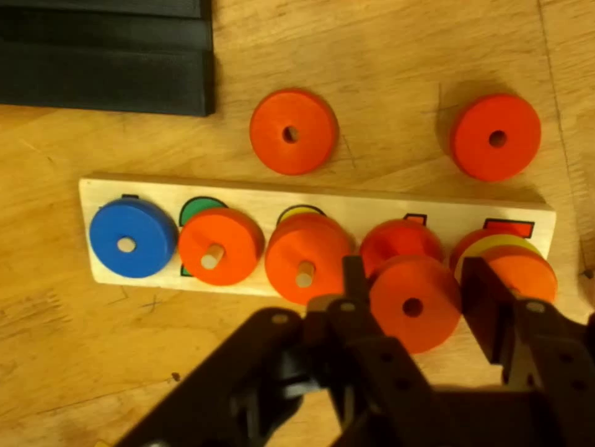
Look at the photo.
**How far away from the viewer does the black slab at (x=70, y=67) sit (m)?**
Close to 0.195 m.

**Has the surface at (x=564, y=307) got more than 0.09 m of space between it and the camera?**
Yes.

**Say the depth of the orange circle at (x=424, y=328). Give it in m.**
Around 0.162 m.

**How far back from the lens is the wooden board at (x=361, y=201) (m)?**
Depth: 0.201 m.

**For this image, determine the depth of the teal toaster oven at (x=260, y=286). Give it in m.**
I'd need a view that shows the teal toaster oven, and this one doesn't.

